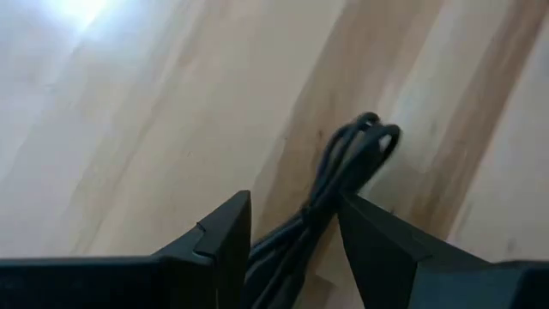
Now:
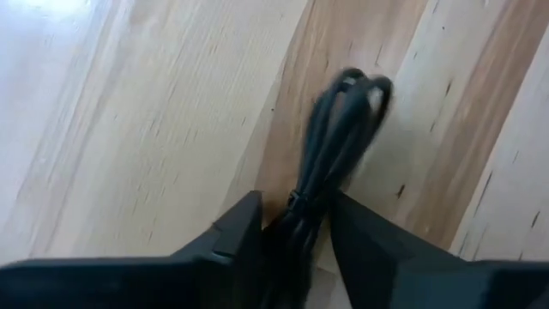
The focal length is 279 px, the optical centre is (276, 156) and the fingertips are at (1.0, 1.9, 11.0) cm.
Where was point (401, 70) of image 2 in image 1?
[394, 113]
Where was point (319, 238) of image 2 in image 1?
[317, 249]
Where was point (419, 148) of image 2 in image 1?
[408, 178]
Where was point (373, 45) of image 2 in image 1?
[372, 91]
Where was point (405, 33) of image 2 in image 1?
[398, 81]
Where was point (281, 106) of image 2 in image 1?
[293, 136]
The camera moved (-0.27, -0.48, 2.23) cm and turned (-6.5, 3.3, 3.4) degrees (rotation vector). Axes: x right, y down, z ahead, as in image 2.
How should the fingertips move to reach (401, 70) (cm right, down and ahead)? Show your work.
In image 1: (394, 113)
Lens distortion: small
Without the rotation = (394, 113) rotated by (6.5, -3.3, -3.4) degrees = (375, 75)
Shift in x = 375 - 401 = -26 px
Pixels from centre = 375 - 276 = 99 px
Depth = (focal length * move right - pixels from centre * move ahead) / shift = (279 * (-0.27) - 99 * 2.23) / (-26) = (-75.33 - 220.77) / (-26) = -296.1 / (-26) = 11.4 cm
Right of the camera = (x - centre x) * depth / focal length = (401 - 276) * 11.4 / 279 = 5.1 cm
Down from the camera = (y - centre y) * depth / focal length = (70 - 156) * 11.4 / 279 = -3.5 cm
From the fingertips = (right, down, depth) - fingertips = (5.1, -3.5, 11.4) - (1.0, 1.9, 11.0) = (4.1, -5.4, 0.4) cm
Between the fingers? no
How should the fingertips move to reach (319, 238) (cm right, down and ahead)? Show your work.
In image 1: (317, 249)
Lens distortion: small
Without the rotation = (317, 249) rotated by (6.5, -3.3, -3.4) degrees = (304, 212)
Shift in y = 212 - 238 = -26 px
Pixels from centre = 212 - 156 = 56 px
Depth = (focal length * move down - pixels from centre * move ahead) / shift = (279 * (-0.48) - 56 * 2.23) / (-26) = (-133.92 - 124.88) / (-26) = -258.8 / (-26) = 10.0 cm
Right of the camera = (x - centre x) * depth / focal length = (319 - 276) * 10.0 / 279 = 1.5 cm
Down from the camera = (y - centre y) * depth / focal length = (238 - 156) * 10.0 / 279 = 2.9 cm
From the fingertips = (right, down, depth) - fingertips = (1.5, 2.9, 10.0) - (1.0, 1.9, 11.0) = (0.5, 1.0, -1.0) cm
Between the fingers? yes
